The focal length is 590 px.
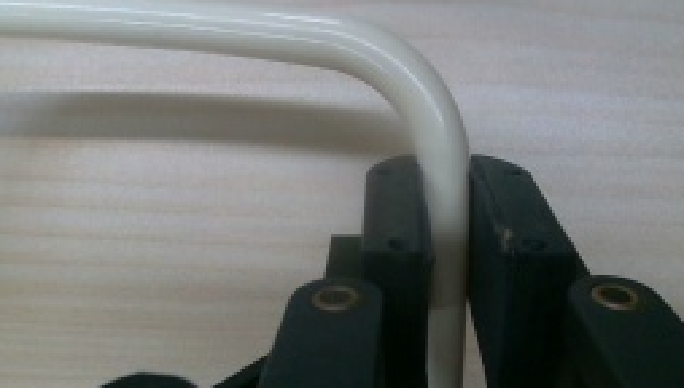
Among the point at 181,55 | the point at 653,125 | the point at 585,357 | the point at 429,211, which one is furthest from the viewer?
the point at 181,55

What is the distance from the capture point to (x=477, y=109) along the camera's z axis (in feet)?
0.50

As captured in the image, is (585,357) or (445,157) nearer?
(585,357)

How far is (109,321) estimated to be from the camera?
16.5cm

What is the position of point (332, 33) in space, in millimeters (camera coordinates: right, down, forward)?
(-2, -29, 106)

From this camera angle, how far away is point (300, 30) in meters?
0.11

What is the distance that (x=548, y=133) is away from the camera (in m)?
0.15

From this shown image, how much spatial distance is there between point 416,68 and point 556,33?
67 mm

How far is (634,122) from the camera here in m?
0.15

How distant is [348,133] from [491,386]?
0.292 feet

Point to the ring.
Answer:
[432,130]

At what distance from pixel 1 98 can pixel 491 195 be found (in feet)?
0.49

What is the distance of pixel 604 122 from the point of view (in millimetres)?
147

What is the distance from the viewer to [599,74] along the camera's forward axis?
148 millimetres

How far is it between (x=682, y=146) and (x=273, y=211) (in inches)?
4.27

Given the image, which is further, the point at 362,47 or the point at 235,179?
the point at 235,179

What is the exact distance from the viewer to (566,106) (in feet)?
0.49

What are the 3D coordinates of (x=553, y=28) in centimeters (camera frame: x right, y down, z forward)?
(5.7, -4.4, 15.0)
